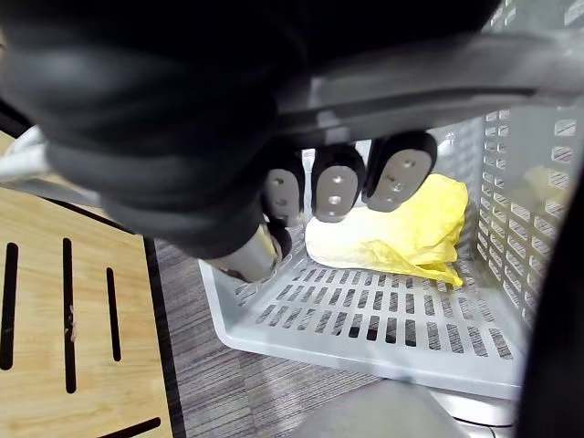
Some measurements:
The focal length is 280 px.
Check the photo: how much farther is the spot at [464, 340] than the spot at [391, 173]? Measure in metres.
Answer:
by 0.123 meters
Check the photo: how much farther is the spot at [578, 349] than the spot at [359, 119]? Measure in metres.
Answer:
by 0.074 meters
Check the photo: how much farther is the spot at [140, 398] than the spot at [471, 150]? Measure in metres.
Answer:
by 0.354 meters
Give an estimate of the distance between the spot at [140, 398] and the spot at [578, 349]. Measure in metres.
Answer:
Looks like 0.785 meters.
Depth estimate for the spot at [490, 260], please. Measure in metres.
Answer:
0.265 meters, roughly.
If you measured straight from the spot at [391, 173] to the spot at [490, 260] with a ruler, what would you get? Measure in metres.
Answer:
Around 0.243 meters, point to point.
Tell me how far it is between the spot at [471, 150] and the spot at [464, 340]. Measure in metres.
Answer:
It comes to 0.201 meters.
